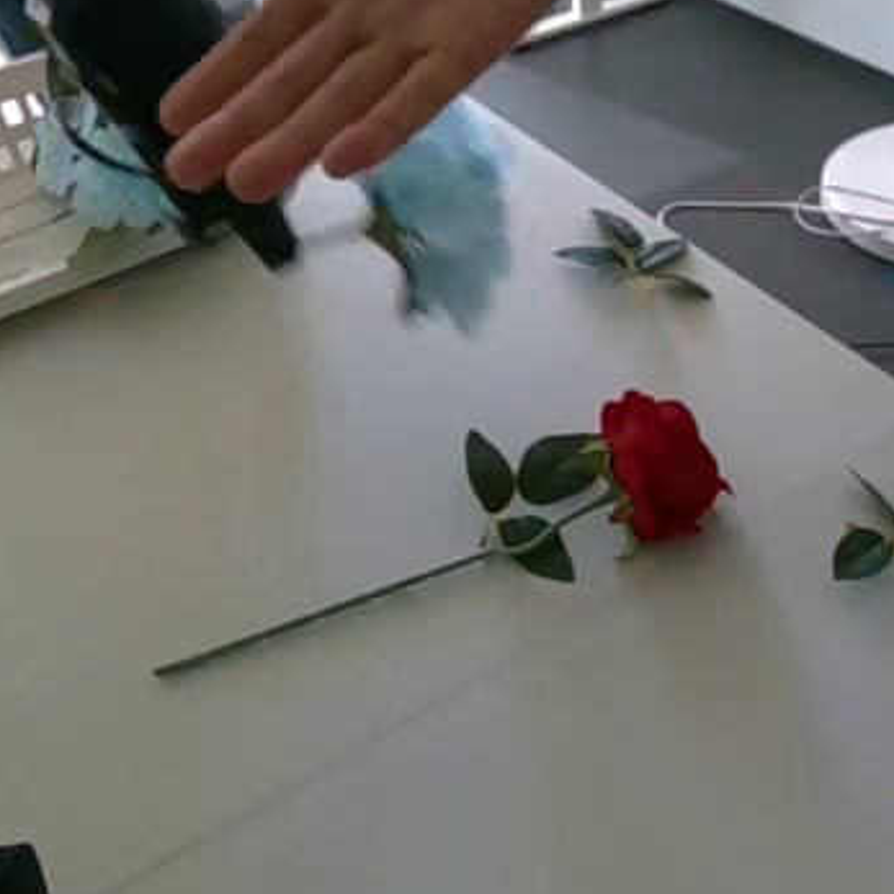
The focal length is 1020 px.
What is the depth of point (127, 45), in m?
0.513
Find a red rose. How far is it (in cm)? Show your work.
Pixel: (668, 477)
Endpoints: (640, 393), (689, 534)
Span in pixels = sqrt((689 - 640)^2 + (534 - 393)^2) = 149 px
Actual span ≈ 8.7 cm
Distance from the camera = focal length * actual span / span in pixels = 1020 * 8.7 / 149 = 59.6 cm
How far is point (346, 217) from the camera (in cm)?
90.1
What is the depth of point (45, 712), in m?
0.551
